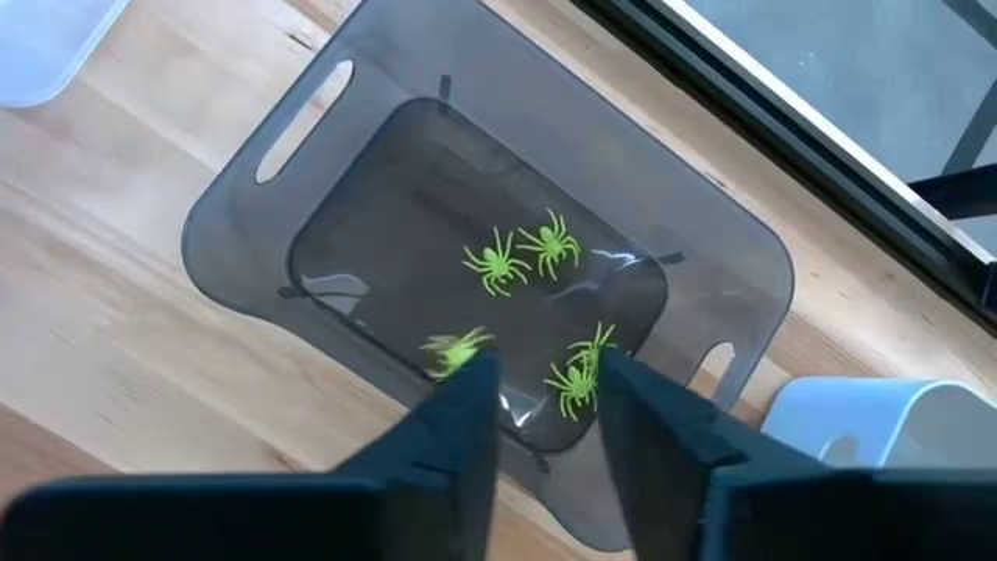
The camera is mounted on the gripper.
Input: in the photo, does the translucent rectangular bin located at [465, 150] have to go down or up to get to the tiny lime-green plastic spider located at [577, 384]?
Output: down
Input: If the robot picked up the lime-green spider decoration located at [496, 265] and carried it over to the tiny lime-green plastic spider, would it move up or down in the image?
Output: down
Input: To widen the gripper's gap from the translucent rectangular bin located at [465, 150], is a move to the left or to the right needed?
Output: right
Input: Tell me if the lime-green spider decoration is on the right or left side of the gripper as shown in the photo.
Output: left
